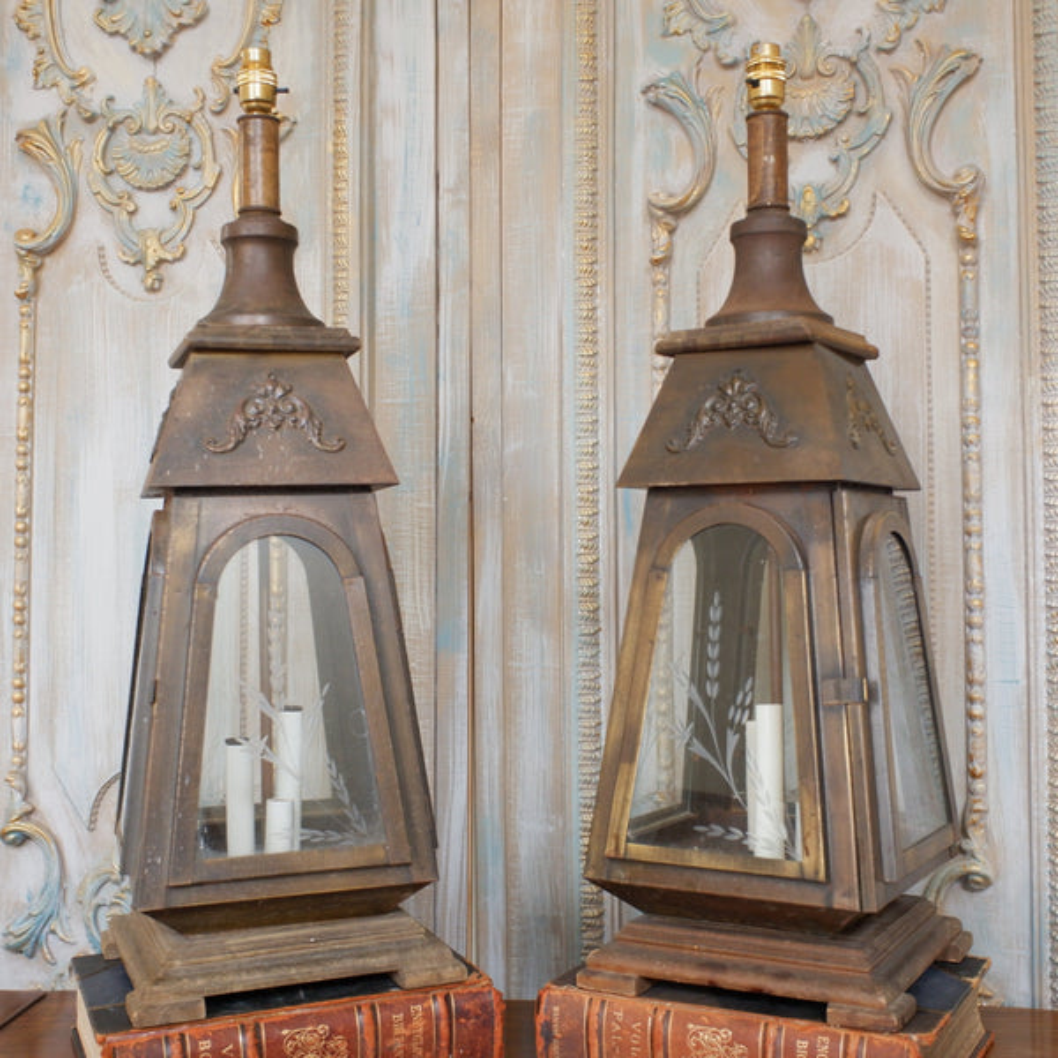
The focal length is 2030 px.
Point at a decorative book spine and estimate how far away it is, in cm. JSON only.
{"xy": [335, 1030], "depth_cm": 157.6}
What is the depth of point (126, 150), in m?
2.051
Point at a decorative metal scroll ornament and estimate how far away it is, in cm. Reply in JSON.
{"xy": [274, 418], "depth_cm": 163.4}
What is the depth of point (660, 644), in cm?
166.5
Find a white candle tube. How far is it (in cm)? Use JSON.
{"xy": [769, 782], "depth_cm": 160.6}
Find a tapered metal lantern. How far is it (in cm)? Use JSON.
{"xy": [776, 660], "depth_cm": 161.3}
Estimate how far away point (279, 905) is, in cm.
160.5
